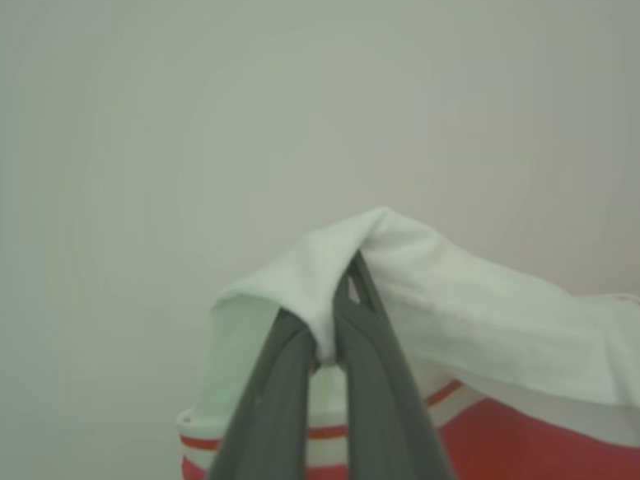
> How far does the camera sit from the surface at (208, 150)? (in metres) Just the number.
0.255
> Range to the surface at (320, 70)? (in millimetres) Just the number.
262
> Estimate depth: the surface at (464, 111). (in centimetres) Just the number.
29.4
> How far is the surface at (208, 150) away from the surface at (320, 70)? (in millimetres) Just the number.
89
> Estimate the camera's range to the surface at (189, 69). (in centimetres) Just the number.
24.2
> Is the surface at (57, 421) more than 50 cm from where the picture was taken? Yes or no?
No.
